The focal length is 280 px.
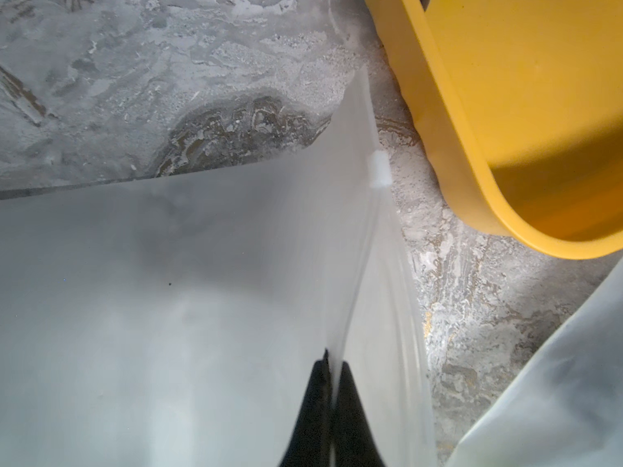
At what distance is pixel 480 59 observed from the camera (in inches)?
7.48

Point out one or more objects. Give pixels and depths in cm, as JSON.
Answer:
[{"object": "zip-top bag", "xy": [137, 308], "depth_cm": 18.6}]

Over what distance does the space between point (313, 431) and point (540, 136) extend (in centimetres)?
23.7

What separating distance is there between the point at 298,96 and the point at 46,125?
0.165 meters

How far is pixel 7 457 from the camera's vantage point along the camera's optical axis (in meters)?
0.183

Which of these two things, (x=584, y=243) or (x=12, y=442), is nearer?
(x=584, y=243)

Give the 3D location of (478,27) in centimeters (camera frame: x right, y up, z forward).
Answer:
(12.6, 14.5, 19.1)

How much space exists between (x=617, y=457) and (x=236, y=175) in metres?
0.272

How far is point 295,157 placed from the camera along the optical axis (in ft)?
0.626

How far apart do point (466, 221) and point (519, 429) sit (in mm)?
115

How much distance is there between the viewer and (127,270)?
0.187m

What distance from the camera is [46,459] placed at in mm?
183

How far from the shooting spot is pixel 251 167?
191 millimetres

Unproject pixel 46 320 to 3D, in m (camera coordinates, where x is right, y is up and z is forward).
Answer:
(-0.162, -0.050, 0.186)

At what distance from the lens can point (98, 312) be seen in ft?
0.611

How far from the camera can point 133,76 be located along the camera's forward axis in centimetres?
19.2
